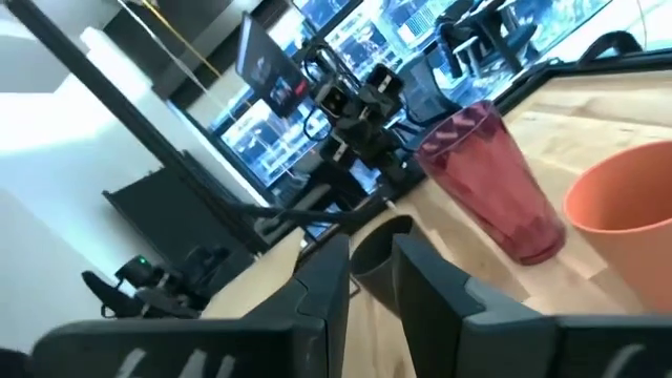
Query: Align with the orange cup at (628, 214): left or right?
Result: right
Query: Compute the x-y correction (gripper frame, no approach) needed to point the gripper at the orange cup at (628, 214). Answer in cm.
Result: right 18.5cm, down 4.1cm
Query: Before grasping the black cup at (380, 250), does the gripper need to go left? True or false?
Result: false
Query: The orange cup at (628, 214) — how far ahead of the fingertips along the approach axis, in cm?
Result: 11.5cm
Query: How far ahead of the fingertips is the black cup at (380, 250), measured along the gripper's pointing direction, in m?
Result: 0.198m
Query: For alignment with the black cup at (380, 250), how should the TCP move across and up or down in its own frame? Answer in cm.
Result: right 2.7cm, down 11.7cm
